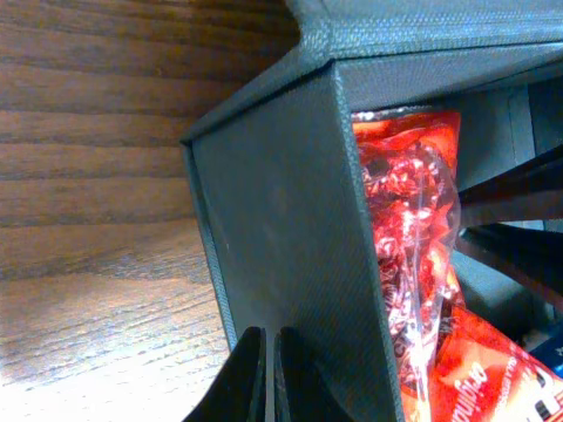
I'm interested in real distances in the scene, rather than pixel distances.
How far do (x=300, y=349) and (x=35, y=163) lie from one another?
0.297 ft

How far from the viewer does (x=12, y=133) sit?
0.10m

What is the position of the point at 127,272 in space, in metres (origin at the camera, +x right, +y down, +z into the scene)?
(-0.049, 0.020, 0.120)

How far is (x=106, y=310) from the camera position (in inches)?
4.60

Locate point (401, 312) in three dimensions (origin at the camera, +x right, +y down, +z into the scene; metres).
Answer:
(0.035, 0.030, 0.114)

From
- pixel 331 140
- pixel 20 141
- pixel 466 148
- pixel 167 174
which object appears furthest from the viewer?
pixel 466 148

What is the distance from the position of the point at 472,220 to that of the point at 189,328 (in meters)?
0.11

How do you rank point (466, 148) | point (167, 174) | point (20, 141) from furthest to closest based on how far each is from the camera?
point (466, 148), point (167, 174), point (20, 141)

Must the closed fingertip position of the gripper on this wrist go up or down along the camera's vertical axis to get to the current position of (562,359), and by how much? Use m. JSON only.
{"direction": "down", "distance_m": 0.032}

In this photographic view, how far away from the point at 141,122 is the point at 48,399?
8.8cm

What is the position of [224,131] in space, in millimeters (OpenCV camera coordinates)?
(-15, -21, 102)

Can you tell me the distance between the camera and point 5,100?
103mm

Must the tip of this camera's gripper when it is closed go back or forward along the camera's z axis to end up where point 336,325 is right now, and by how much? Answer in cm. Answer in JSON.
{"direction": "back", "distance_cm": 1.8}

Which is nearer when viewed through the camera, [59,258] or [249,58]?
[59,258]

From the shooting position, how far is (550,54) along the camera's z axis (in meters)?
0.10

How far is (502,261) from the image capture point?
148 millimetres

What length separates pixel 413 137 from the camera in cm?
12.3

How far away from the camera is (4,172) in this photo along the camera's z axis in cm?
10.3

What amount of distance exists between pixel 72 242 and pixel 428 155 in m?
0.11

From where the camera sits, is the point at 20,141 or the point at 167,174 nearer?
the point at 20,141

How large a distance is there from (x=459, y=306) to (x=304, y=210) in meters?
0.10

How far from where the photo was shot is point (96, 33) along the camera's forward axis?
4.47 inches

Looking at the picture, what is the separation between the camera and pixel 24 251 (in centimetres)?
10.6

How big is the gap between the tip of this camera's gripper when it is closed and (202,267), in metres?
0.04

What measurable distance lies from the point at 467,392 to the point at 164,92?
14.5 cm

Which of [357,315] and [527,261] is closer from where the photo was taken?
[357,315]

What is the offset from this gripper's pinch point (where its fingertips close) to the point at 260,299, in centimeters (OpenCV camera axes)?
(-0.1, -0.9, 1.2)
